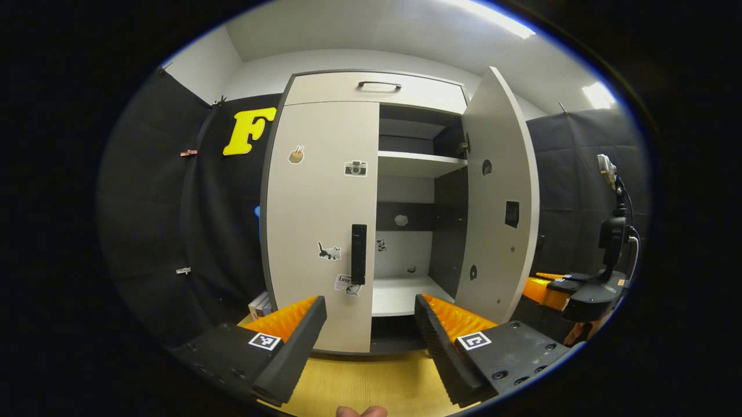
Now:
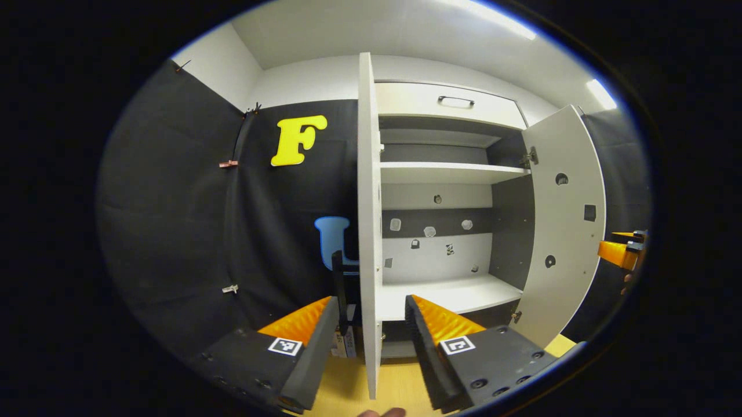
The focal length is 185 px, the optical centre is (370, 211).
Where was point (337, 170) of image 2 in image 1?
hidden
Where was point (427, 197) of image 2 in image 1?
hidden
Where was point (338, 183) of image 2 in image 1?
hidden
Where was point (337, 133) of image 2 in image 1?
hidden
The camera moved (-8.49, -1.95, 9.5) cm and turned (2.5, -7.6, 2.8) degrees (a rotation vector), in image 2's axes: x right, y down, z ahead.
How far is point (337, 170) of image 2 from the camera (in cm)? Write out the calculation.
Match in image 1: hidden, so can't triangulate
Depth ≈ 76.0 cm
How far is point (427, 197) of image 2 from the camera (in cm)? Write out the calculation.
Match in image 1: hidden, so can't triangulate
Depth ≈ 61.5 cm
